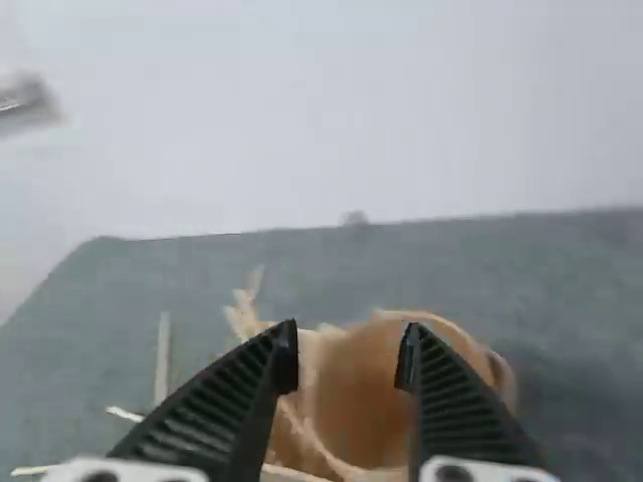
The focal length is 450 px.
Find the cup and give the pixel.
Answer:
(353, 422)

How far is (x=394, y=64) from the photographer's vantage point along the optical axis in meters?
0.441

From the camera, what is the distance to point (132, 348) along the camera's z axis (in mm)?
511

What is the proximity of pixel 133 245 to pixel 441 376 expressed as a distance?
65.0 centimetres

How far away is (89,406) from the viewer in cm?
47.0

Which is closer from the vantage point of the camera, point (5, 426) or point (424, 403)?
point (424, 403)

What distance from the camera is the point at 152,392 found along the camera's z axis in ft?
1.504

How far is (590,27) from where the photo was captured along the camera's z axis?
37.3 centimetres

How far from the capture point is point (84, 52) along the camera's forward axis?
51.6 cm

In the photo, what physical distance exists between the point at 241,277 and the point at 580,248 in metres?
0.363

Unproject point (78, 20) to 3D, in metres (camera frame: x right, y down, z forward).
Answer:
(-0.273, -0.238, 0.488)

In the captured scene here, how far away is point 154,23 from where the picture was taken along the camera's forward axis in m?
0.472

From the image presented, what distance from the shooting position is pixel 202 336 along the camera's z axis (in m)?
0.493

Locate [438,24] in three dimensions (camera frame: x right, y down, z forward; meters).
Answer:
(0.095, -0.193, 0.404)

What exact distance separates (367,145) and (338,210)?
11.2 cm

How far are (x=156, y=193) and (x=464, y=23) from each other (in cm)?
47.0

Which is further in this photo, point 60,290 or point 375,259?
point 60,290
